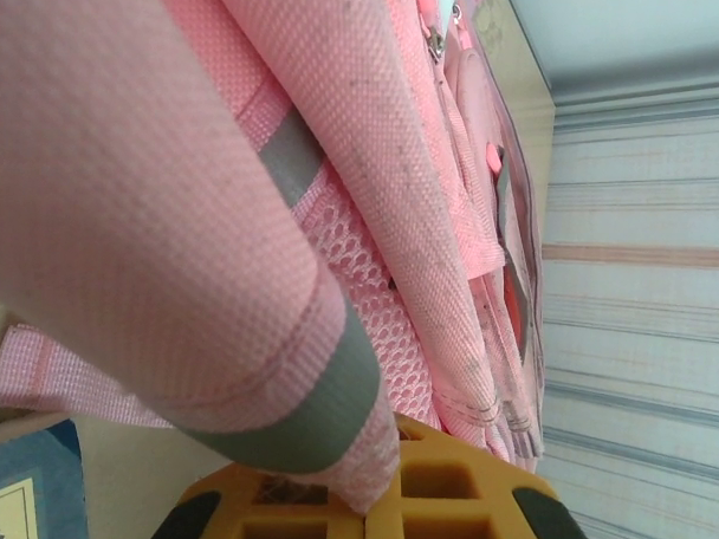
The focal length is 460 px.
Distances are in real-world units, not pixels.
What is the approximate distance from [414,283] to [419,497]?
39mm

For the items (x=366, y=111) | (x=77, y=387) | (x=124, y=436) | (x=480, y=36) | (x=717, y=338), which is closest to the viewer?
(x=366, y=111)

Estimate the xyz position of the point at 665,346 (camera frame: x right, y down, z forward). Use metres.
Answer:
(0.451, 0.114, 0.674)

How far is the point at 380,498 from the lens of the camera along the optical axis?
0.061 meters

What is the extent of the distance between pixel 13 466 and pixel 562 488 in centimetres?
77.3

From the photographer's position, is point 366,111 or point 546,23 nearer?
point 366,111

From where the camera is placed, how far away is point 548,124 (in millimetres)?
716

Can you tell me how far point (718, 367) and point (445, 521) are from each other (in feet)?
2.506

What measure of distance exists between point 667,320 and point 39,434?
2.534ft

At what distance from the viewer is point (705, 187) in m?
0.677

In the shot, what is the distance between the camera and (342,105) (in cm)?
7.5

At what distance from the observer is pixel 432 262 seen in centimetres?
9.1

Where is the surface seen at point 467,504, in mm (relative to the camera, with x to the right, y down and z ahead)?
(14, 31, 60)

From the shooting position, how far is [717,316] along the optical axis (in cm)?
64.6

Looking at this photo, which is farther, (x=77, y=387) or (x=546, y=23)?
(x=546, y=23)

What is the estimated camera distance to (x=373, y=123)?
76mm

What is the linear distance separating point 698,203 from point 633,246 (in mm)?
104

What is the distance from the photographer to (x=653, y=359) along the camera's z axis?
0.680m

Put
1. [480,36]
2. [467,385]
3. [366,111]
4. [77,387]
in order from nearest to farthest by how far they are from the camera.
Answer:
[366,111] < [467,385] < [77,387] < [480,36]

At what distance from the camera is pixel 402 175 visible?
0.082 metres

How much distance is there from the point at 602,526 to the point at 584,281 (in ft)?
1.212

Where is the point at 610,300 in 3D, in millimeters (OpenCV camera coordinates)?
(396, 49, 722)

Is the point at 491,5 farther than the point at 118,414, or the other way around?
the point at 491,5
